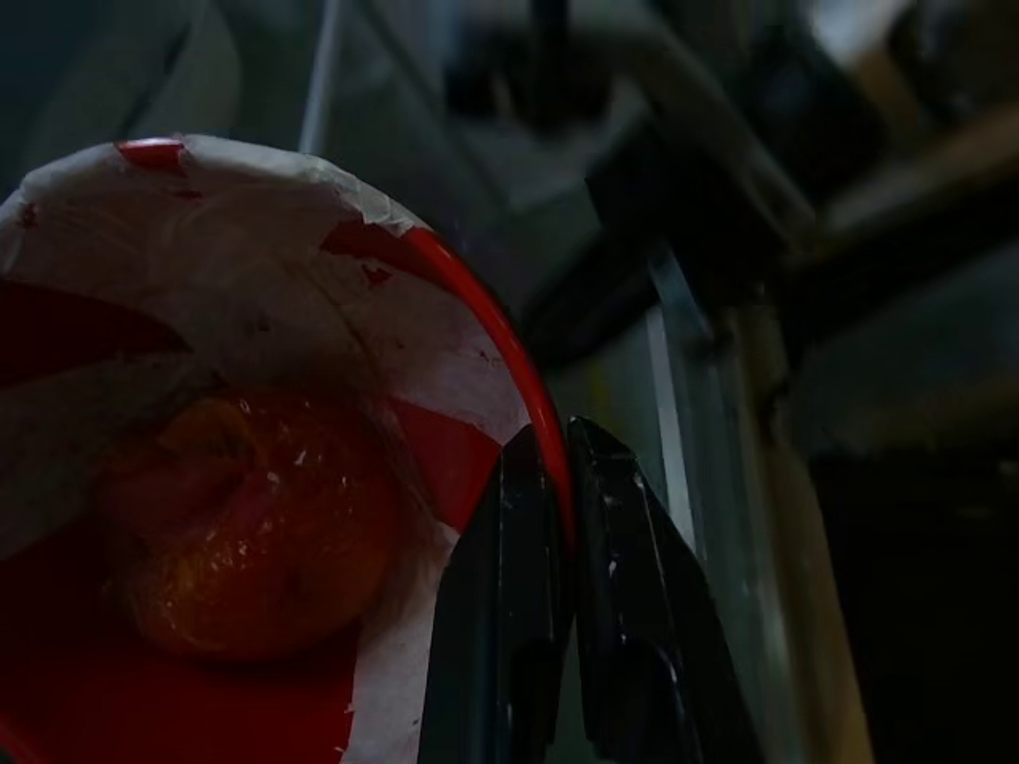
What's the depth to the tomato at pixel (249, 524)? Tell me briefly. It's about 5.1 in away.
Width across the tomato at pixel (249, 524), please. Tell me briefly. Just about 2.6 in.
